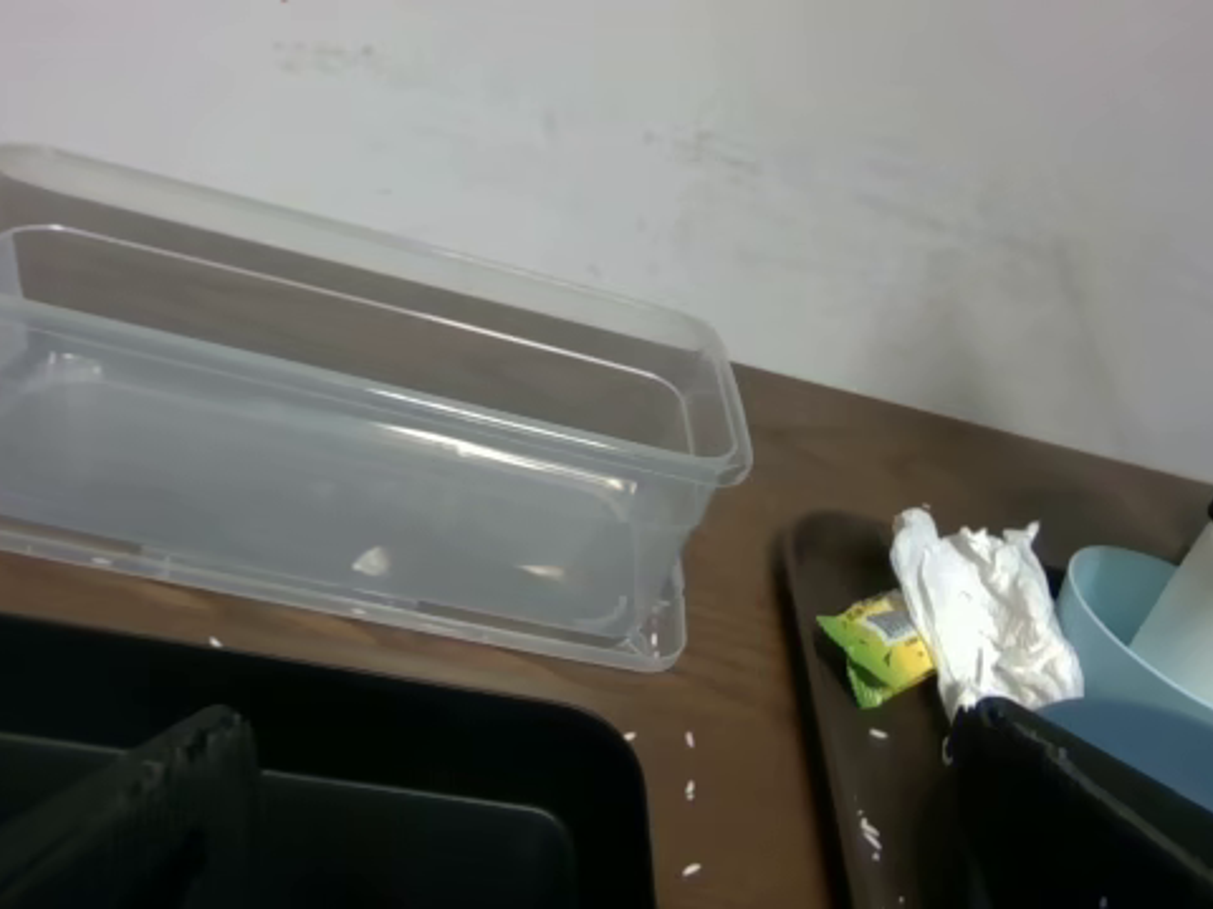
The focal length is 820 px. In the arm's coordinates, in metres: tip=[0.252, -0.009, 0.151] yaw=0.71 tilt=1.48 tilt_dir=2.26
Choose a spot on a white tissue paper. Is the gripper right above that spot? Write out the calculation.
White tissue paper: pixel (974, 579)
Spot straight below the gripper: below the image
Offset right in the image ≈ 0.207 m
Offset up in the image ≈ 0.222 m
Image right, in the arm's axes = (cos(yaw), sin(yaw)) = (cos(0.71), sin(0.71)) = (0.758, 0.652)
Image up, in the arm's axes = (-sin(yaw), cos(yaw)) = (-0.652, 0.758)
Move = offset right × image right + offset up × image up = 0.207 × (0.758, 0.652) + 0.222 × (-0.652, 0.758) = (0.012, 0.303) m
Goal = tip + move = (0.252, -0.009) + (0.012, 0.303) = (0.264, 0.294) m
Length of the move = √(0.012² + 0.303²) = 0.303 m
Lined up (within 0.02 m)? 0.303 ≥ 0.02, so no
